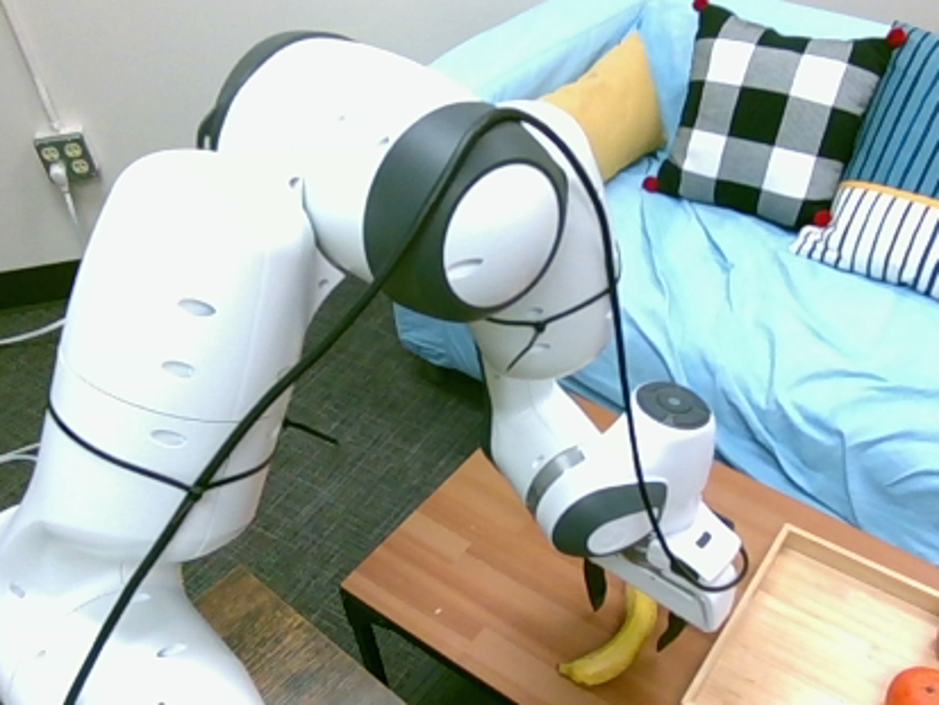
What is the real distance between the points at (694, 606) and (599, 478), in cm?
22.5
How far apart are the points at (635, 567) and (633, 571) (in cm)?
0.9
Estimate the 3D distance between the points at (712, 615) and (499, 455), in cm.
27.0
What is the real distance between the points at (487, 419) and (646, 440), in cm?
15.4
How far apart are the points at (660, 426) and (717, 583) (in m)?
0.196
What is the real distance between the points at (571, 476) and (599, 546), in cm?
6.6
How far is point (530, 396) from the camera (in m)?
0.815
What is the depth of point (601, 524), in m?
0.775
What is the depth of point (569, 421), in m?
0.830
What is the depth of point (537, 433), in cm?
82.2
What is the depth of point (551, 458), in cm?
80.4
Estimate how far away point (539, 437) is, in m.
0.819
